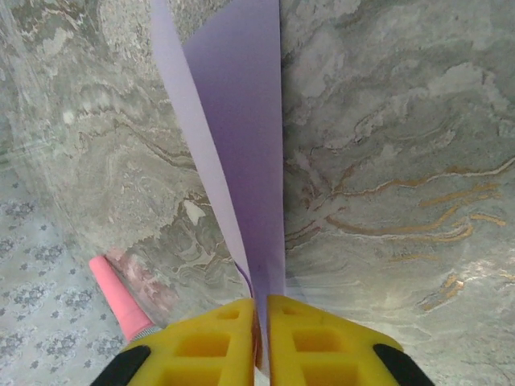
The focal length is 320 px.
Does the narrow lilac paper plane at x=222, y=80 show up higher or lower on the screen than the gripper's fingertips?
Higher.
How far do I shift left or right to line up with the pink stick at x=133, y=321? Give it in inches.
Left: 6.1in.
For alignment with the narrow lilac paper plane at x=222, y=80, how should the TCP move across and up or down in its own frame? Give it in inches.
Left: 0.6in, then up: 2.3in.
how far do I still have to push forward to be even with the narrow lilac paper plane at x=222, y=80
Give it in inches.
~2.6in.
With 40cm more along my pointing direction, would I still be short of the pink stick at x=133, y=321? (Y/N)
N.
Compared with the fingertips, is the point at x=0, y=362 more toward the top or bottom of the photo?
Bottom.
